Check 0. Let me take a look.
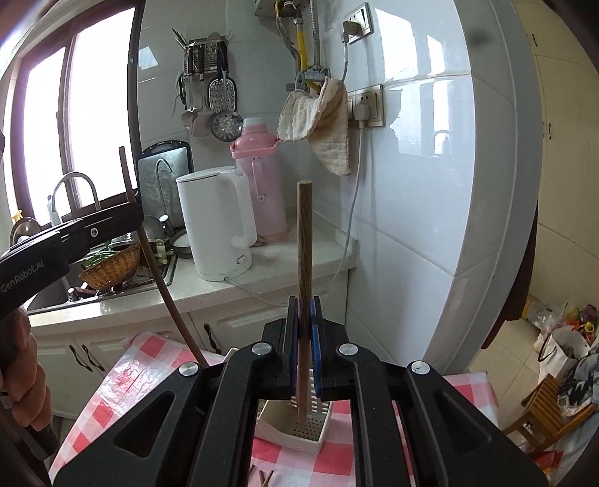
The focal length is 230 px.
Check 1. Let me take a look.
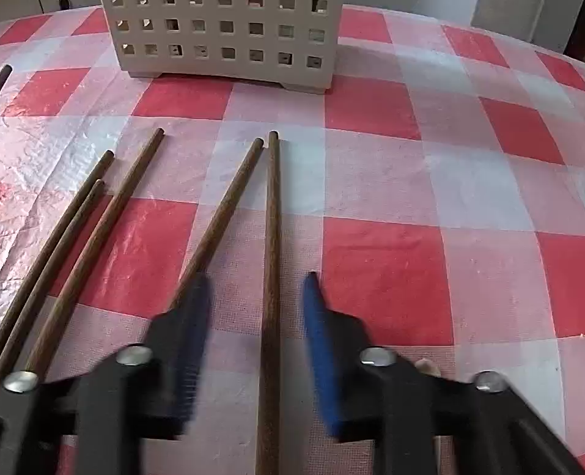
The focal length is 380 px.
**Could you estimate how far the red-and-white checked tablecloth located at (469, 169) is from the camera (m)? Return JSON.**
{"estimate_m": 0.190}

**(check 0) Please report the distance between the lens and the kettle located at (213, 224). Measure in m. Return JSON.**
{"estimate_m": 0.467}

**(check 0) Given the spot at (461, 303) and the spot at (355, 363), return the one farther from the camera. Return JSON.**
{"estimate": "spot at (461, 303)"}

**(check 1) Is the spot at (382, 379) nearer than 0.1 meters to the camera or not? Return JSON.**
{"estimate": true}

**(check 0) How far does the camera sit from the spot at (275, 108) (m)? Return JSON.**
{"estimate_m": 0.699}

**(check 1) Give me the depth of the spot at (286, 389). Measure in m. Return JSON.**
{"estimate_m": 0.126}

